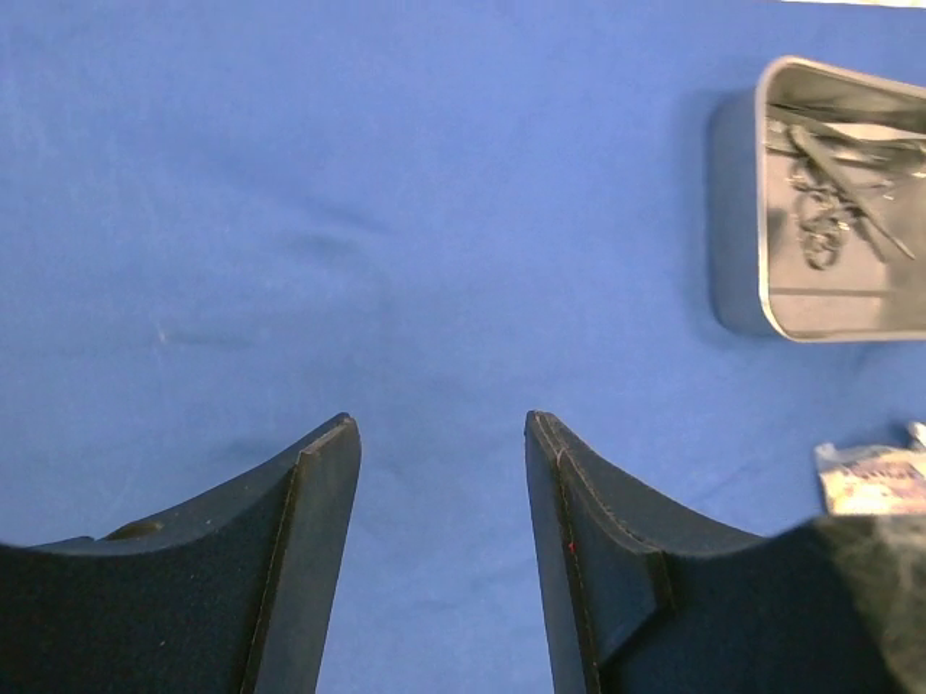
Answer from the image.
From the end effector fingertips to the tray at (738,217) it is 25.2 centimetres.
